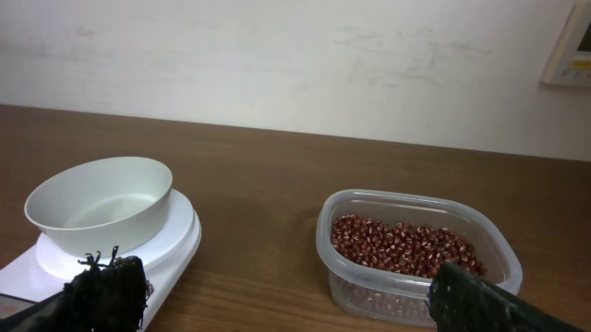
Suppose the scale at <46, 267> gets bumped leftward in the photo. Does that move it toward the centre?
Answer:
no
If you faced the camera, which of your ears, right or left, would be nearer to the bowl at <97, 207>?
Answer:
right
Sorting detections by x descending, would the bowl at <97, 207> come before or after an object sitting exactly at the image centre?
Answer:
after
